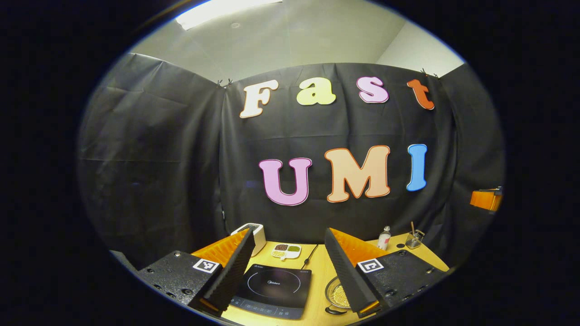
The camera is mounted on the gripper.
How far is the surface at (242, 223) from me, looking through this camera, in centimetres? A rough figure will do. about 88 centimetres
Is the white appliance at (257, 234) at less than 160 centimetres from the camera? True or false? true
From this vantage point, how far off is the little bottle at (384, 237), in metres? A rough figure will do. about 0.50 metres
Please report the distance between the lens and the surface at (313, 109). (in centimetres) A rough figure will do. about 74 centimetres
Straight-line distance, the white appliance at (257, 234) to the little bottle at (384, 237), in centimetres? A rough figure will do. about 67 centimetres
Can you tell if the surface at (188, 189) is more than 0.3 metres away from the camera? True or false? true
